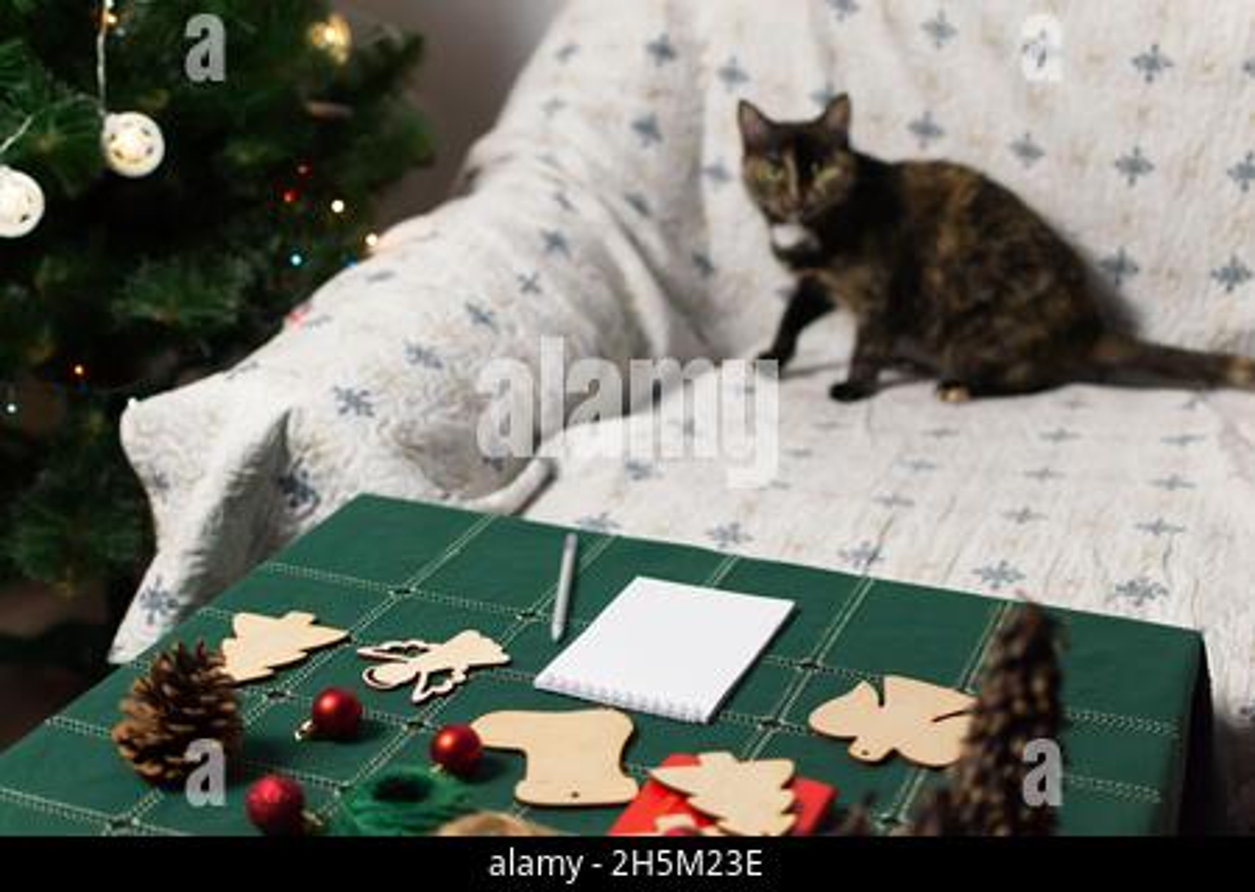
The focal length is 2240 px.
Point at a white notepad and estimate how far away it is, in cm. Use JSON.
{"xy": [667, 648], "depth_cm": 188.5}
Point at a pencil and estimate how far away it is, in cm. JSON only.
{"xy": [564, 589], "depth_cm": 198.0}
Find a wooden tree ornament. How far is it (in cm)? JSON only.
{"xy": [899, 720], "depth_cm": 177.4}
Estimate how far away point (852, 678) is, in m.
1.853
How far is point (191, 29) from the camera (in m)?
2.569
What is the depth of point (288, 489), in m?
2.389
